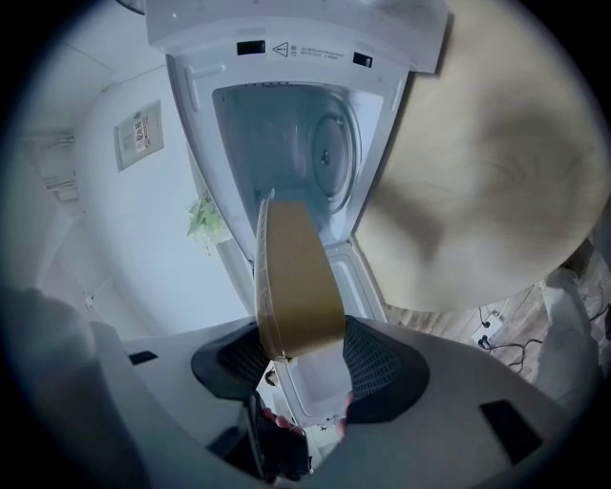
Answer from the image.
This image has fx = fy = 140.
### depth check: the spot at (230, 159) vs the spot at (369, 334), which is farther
the spot at (230, 159)

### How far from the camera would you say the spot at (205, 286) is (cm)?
127.2 cm

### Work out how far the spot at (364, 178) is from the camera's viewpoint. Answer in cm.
21.0 cm

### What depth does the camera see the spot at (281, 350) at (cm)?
6.9 cm

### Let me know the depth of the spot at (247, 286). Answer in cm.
152.7 cm

